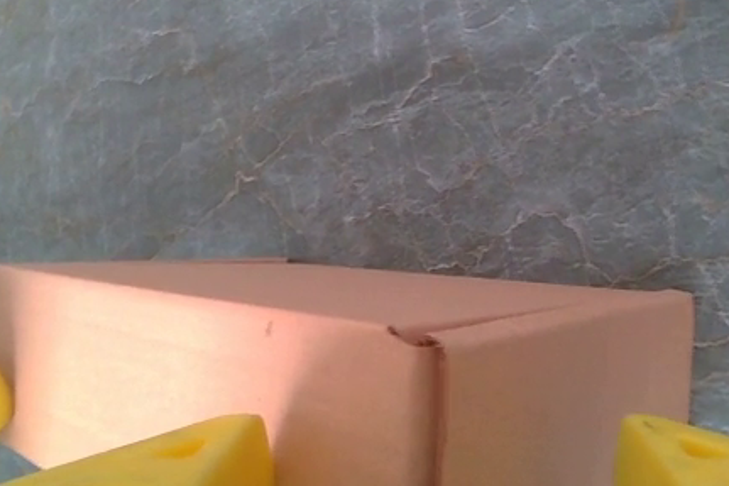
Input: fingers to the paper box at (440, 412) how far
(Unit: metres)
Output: 0.014
